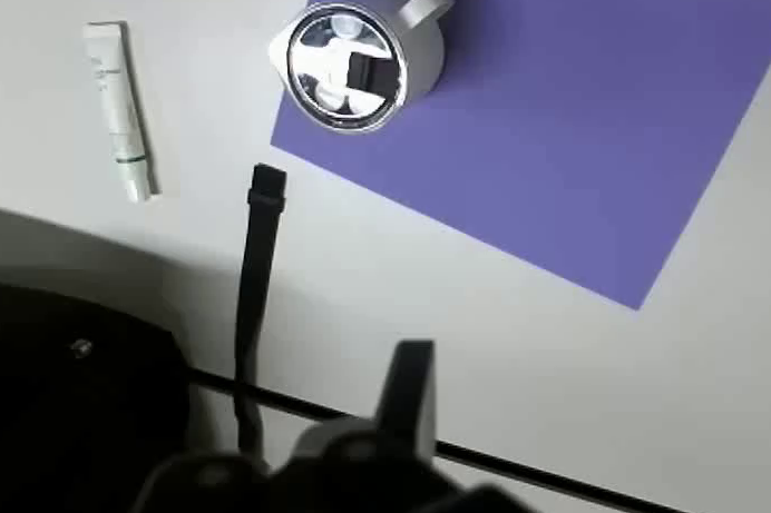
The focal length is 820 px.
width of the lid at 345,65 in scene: 7.9 cm.
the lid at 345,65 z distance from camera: 52.9 cm.
